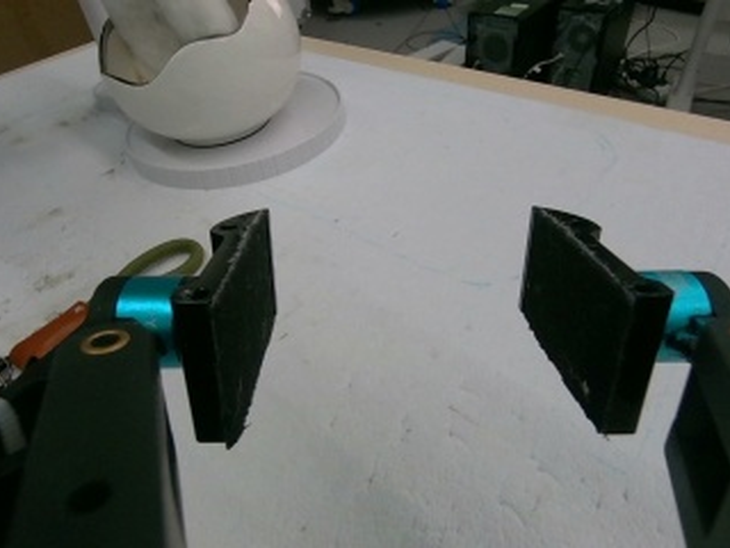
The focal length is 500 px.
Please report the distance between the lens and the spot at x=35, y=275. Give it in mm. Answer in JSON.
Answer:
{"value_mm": 280}
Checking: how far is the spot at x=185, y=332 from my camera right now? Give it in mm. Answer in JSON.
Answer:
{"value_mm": 77}
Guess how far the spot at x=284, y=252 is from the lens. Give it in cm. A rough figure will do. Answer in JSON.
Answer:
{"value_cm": 28}
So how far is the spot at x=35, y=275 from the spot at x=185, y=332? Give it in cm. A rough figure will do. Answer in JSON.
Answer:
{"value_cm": 26}
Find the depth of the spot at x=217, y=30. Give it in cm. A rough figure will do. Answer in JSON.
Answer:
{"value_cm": 29}
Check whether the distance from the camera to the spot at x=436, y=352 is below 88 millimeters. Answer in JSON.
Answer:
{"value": false}
